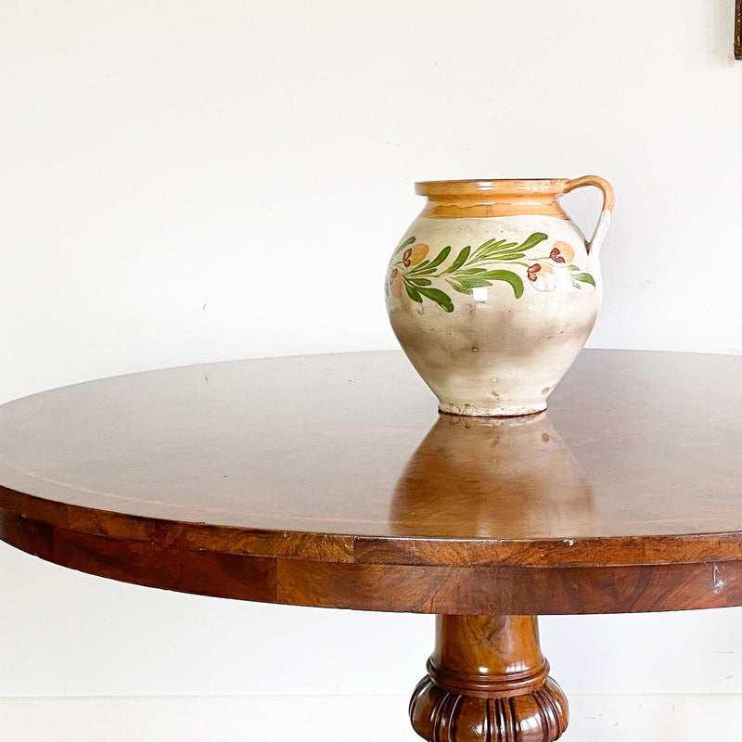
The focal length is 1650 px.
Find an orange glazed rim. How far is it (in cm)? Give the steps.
Location: (491, 185)
Endpoints: (415, 187), (569, 180)
Size in pixels = sqrt((569 - 415)**2 + (187 - 180)**2) = 154 px
True size ~ 16.5 cm
Distance from the camera = focal length * true size / size in pixels = 1650 * 16.5 / 154 = 176.8 cm
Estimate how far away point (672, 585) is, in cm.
137.1
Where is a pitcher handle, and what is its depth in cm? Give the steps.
Location: (606, 206)
Endpoints: (591, 175), (599, 248)
Size in pixels = sqrt((599 - 591)**2 + (248 - 175)**2) = 73 px
True size ~ 8.1 cm
Distance from the camera = focal length * true size / size in pixels = 1650 * 8.1 / 73 = 183.1 cm
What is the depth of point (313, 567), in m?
1.385
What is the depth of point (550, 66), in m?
2.436
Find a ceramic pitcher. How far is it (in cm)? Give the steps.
Location: (495, 290)
Endpoints: (462, 413), (527, 181)
Size in pixels = sqrt((527 - 462)**2 + (413 - 181)**2) = 241 px
True size ~ 25.7 cm
Distance from the camera = focal length * true size / size in pixels = 1650 * 25.7 / 241 = 176.0 cm
